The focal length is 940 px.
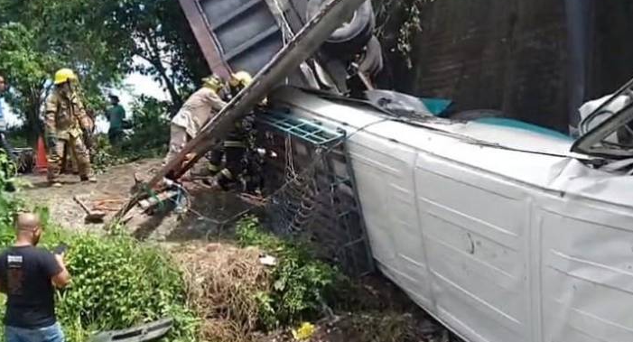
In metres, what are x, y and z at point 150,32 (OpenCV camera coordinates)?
(-2.36, -1.96, 13.23)

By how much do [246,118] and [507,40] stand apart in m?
3.83

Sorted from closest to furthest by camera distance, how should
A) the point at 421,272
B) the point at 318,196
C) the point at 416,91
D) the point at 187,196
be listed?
1. the point at 421,272
2. the point at 318,196
3. the point at 187,196
4. the point at 416,91

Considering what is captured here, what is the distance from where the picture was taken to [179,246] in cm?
742

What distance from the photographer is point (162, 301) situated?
6.28 m

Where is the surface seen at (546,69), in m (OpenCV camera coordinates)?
(2.51, -1.10, 10.27)

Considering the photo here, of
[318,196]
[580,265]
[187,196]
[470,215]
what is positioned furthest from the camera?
[187,196]

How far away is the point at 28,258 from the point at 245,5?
16.2 feet

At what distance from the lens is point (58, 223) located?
820cm

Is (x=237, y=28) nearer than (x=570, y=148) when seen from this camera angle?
No

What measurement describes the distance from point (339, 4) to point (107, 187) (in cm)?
340

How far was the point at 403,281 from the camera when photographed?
628 centimetres

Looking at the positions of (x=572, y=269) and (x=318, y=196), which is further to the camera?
(x=318, y=196)

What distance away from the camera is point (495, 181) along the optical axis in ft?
14.8

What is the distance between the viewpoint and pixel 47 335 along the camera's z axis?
5314mm

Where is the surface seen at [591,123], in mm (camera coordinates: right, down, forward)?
(1200, -210, 4127)

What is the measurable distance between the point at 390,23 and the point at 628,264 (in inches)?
336

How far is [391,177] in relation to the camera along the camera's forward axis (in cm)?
593

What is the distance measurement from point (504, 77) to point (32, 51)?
13824 mm

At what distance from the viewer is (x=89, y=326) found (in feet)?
20.4

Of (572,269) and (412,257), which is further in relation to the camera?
(412,257)

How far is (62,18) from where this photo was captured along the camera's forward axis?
1285 centimetres

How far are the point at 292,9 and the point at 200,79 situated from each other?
4.52m
